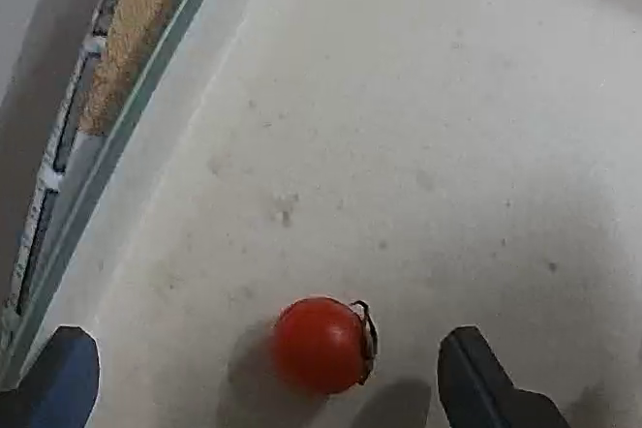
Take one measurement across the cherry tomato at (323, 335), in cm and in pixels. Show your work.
Actual size ≈ 2.1 cm
Edges: (323, 296), (323, 396)
Size in pixels = 396 - 296 = 100 px
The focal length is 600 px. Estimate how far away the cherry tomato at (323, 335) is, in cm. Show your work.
Depth = focal length * actual size / size in pixels = 600 * 2.1 / 100 = 12.6 cm
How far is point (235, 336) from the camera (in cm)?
13.5
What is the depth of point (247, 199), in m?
0.143
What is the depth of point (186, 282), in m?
0.139
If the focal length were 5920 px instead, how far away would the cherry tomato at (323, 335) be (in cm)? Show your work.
Depth = focal length * actual size / size in pixels = 5920 * 2.1 / 100 = 124.3 cm
